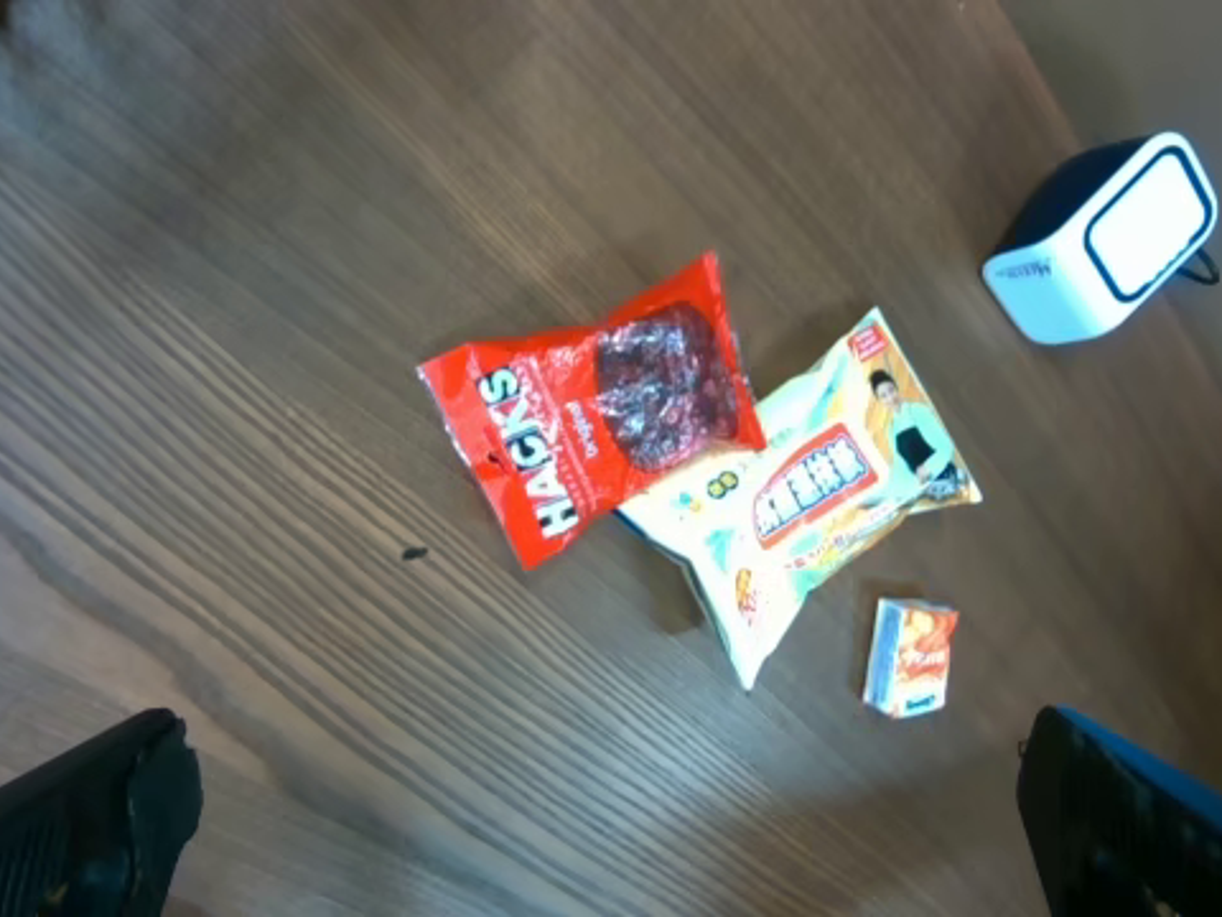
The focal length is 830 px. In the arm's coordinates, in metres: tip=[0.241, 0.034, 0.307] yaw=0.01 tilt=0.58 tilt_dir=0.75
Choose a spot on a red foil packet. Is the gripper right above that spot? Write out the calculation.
Red foil packet: at (589, 406)
Going straight down, the gripper lands at: (305, 480)
Offset right in the image ≈ 0.129 m
Offset up in the image ≈ 0.036 m
Image right, in the arm's axes = (cos(yaw), sin(yaw)) = (cos(0.01), sin(0.01)) = (1.000, 0.010)
Image up, in the arm's axes = (-sin(yaw), cos(yaw)) = (-0.010, 1.000)
Move = offset right × image right + offset up × image up = 0.129 × (1.000, 0.010) + 0.036 × (-0.010, 1.000) = (0.129, 0.037) m
Target = tip + move = (0.241, 0.034) + (0.129, 0.037) = (0.370, 0.071) m
Distance to move = √(0.129² + 0.037²) = 0.134 m
Lined up (within 0.02 m)? 0.134 ≥ 0.02, so no
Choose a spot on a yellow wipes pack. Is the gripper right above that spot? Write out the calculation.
Yellow wipes pack: at (765, 518)
Going straight down, the gripper lands at: (305, 480)
Offset right in the image ≈ 0.243 m
Offset up in the image ≈ -0.027 m
Image right, in the arm's axes = (cos(yaw), sin(yaw)) = (cos(0.01), sin(0.01)) = (1.000, 0.010)
Image up, in the arm's axes = (-sin(yaw), cos(yaw)) = (-0.010, 1.000)
Move = offset right × image right + offset up × image up = 0.243 × (1.000, 0.010) + (-0.027) × (-0.010, 1.000) = (0.243, -0.025) m
Target = tip + move = (0.241, 0.034) + (0.243, -0.025) = (0.484, 0.009) m
Distance to move = √(0.243² + (-0.025)²) = 0.244 m
Lined up (within 0.02 m)? 0.244 ≥ 0.02, so no
